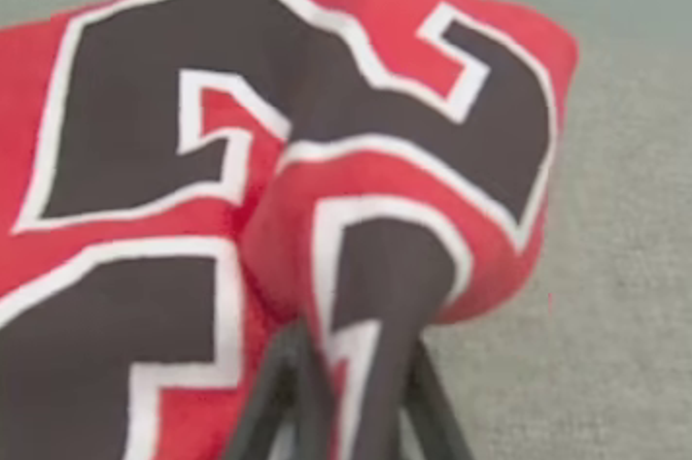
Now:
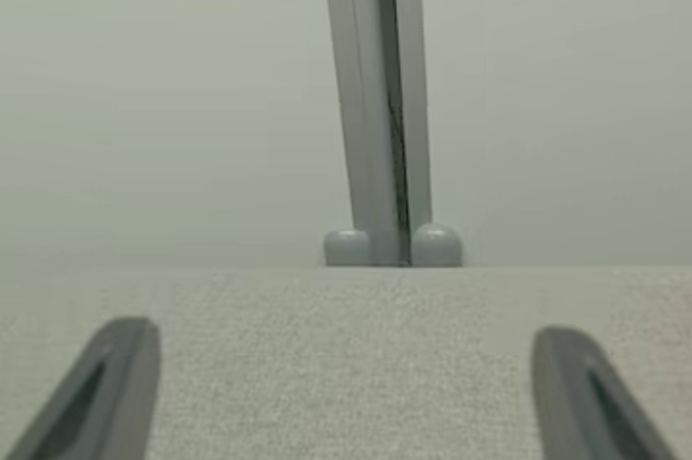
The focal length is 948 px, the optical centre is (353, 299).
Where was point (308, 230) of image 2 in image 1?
out of view
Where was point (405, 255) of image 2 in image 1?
out of view
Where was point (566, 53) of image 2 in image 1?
out of view
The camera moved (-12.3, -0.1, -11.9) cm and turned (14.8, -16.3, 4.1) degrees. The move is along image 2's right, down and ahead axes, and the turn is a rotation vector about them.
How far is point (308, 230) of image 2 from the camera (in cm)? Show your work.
Match in image 1: out of view, so can't triangulate
Depth ≈ 75.6 cm
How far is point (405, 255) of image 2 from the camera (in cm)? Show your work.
Match in image 1: out of view, so can't triangulate
Depth ≈ 76.6 cm
